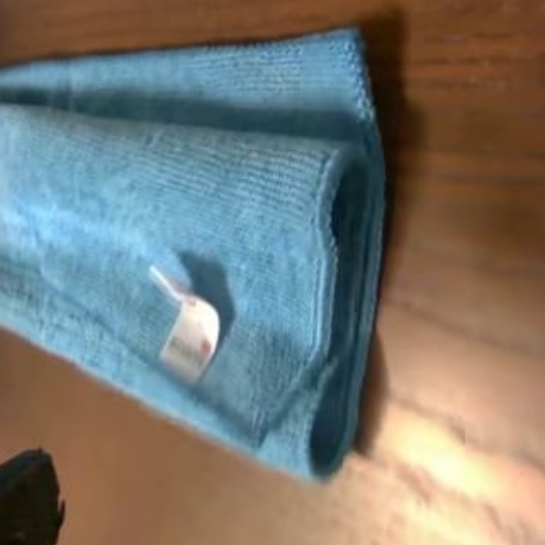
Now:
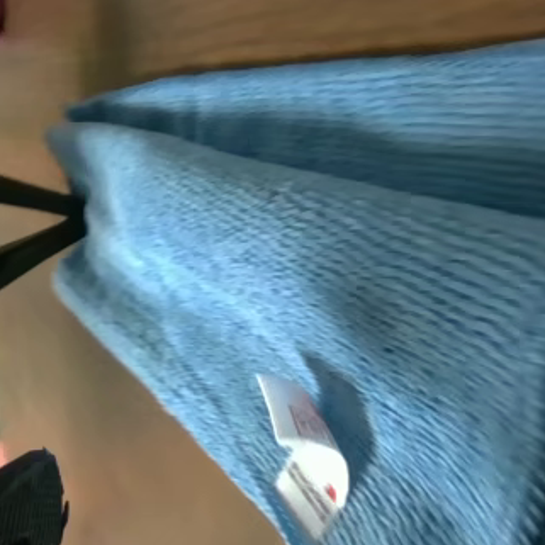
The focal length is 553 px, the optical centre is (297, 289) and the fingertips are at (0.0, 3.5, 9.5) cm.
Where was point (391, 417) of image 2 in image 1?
[244, 276]
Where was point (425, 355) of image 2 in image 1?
[262, 225]
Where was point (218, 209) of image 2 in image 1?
[106, 153]
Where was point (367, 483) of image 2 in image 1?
[232, 330]
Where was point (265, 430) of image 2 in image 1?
[149, 321]
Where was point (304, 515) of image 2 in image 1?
[186, 368]
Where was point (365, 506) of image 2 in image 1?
[232, 345]
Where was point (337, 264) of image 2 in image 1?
[200, 177]
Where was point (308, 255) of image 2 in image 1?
[180, 175]
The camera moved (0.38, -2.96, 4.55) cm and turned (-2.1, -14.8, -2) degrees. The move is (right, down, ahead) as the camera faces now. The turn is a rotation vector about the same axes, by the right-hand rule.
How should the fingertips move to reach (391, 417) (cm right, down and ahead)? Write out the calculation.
In image 1: (244, 276)
Lens distortion: small
With the camera's turn undone = (244, 276) rotated by (2.1, 14.8, 2) degrees = (389, 256)
Parallax in y = 256 - 417 = -161 px
Pixels from centre = 256 - 289 = -33 px
Depth = (focal length * move down - pixels from centre * move ahead) / parallax = (553 * (-2.96) - (-33) * 4.55) / (-161) = (-1636.88 - (-150.15)) / (-161) = -1486.73 / (-161) = 9.2 cm
Right of the camera = (x - centre x) * depth / focal length = (391 - 297) * 9.2 / 553 = 1.6 cm
Down from the camera = (y - centre y) * depth / focal length = (417 - 289) * 9.2 / 553 = 2.1 cm
From the fingertips = (right, down, depth) - fingertips = (1.6, 2.1, 9.2) - (0.0, 3.5, 9.5) = (1.6, -1.4, -0.3) cm
Between the fingers? maybe
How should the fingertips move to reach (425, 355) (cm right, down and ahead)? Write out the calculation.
In image 1: (262, 225)
Lens distortion: small
With the camera's turn undone = (262, 225) rotated by (2.1, 14.8, 2) degrees = (409, 204)
Parallax in y = 204 - 355 = -151 px
Pixels from centre = 204 - 289 = -85 px
Depth = (focal length * move down - pixels from centre * move ahead) / parallax = (553 * (-2.96) - (-85) * 4.55) / (-151) = (-1636.88 - (-386.75)) / (-151) = -1250.13 / (-151) = 8.3 cm
Right of the camera = (x - centre x) * depth / focal length = (425 - 297) * 8.3 / 553 = 1.9 cm
Down from the camera = (y - centre y) * depth / focal length = (355 - 289) * 8.3 / 553 = 1.0 cm
From the fingertips = (right, down, depth) - fingertips = (1.9, 1.0, 8.3) - (0.0, 3.5, 9.5) = (1.9, -2.5, -1.2) cm
Between the fingers? no
